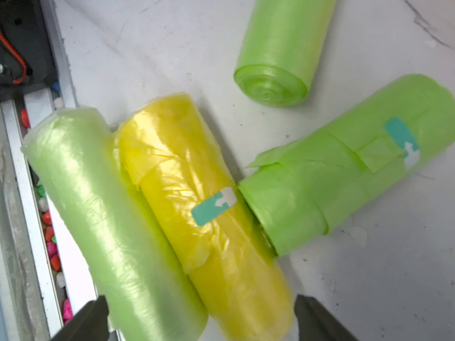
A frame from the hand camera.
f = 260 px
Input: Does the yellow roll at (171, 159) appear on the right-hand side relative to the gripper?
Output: No
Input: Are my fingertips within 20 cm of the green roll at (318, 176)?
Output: Yes
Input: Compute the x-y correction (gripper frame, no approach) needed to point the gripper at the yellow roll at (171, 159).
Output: 2 cm to the left and 3 cm up
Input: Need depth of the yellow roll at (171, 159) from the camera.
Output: ~14 cm
